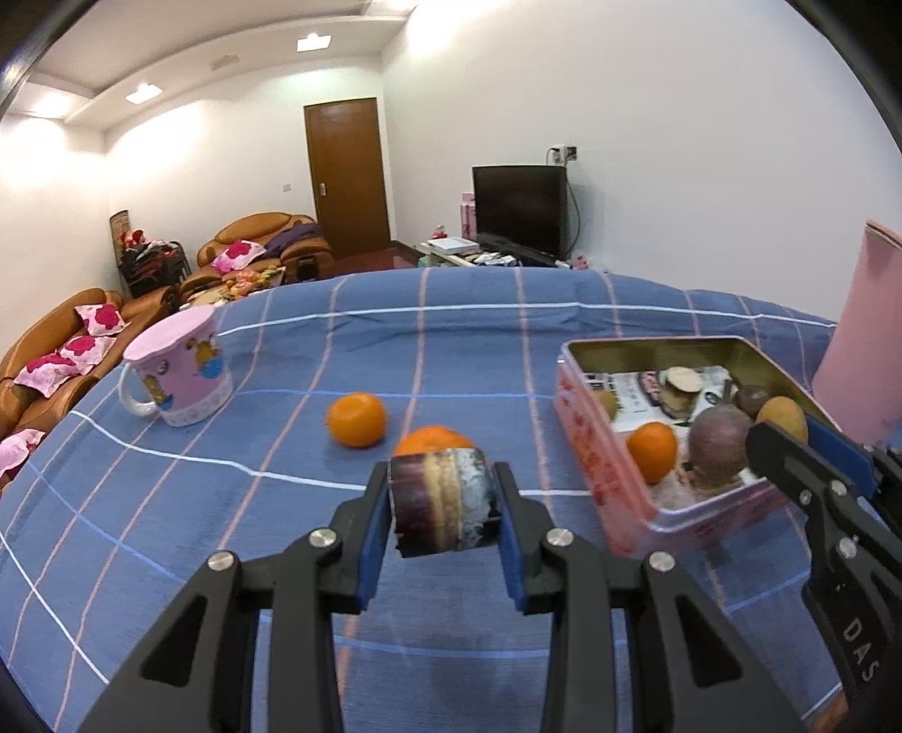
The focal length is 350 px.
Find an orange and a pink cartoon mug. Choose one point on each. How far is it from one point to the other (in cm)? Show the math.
Orange: at (355, 418), depth ~ 21.4 cm
Pink cartoon mug: at (180, 365), depth ~ 23.0 cm
Offset in the image plane ~ 17.0 cm
Depth offset = 23.0 - 21.4 = 1.6 cm
Straight-line distance = sqrt(offset in the image plane**2 + depth offset**2) = sqrt(17.0**2 + 1.6**2) = 17.1 cm
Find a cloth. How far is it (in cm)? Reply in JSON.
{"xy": [283, 240], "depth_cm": 297.3}
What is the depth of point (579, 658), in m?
0.042
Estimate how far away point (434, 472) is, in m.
0.097
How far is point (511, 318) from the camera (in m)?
0.295
